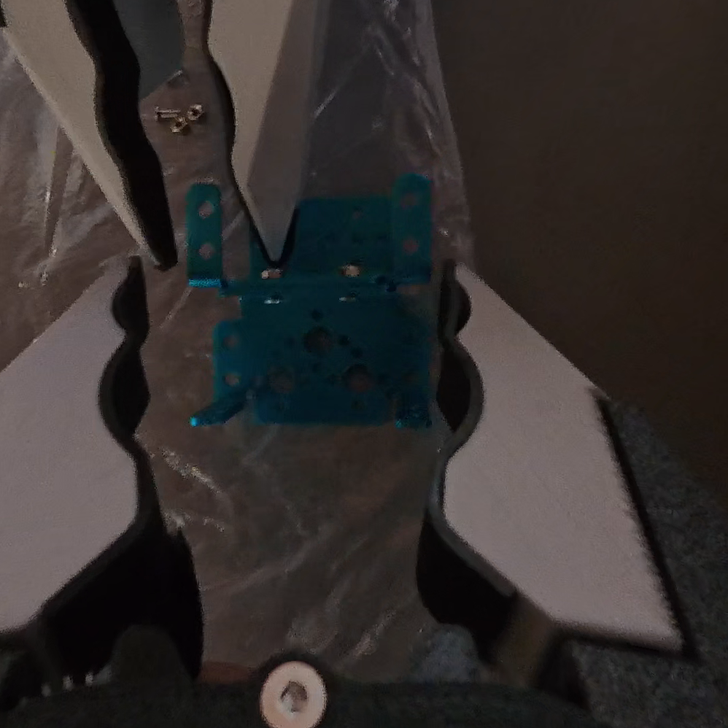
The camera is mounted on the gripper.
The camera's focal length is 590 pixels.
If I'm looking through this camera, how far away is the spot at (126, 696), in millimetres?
52

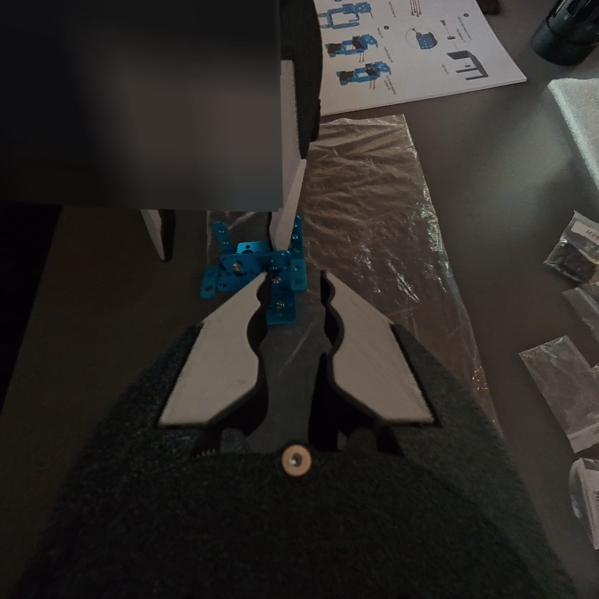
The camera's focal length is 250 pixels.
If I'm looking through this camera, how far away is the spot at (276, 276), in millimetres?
149

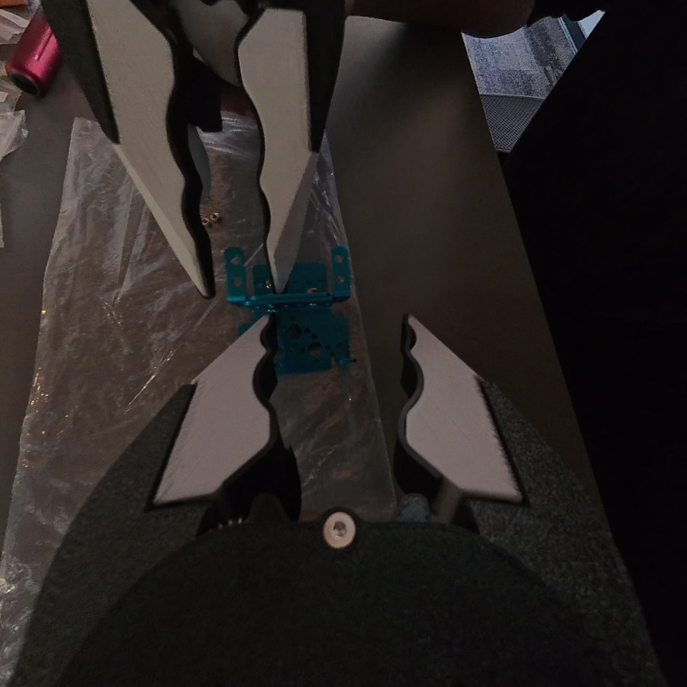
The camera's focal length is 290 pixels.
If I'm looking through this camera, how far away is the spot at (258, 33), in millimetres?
99

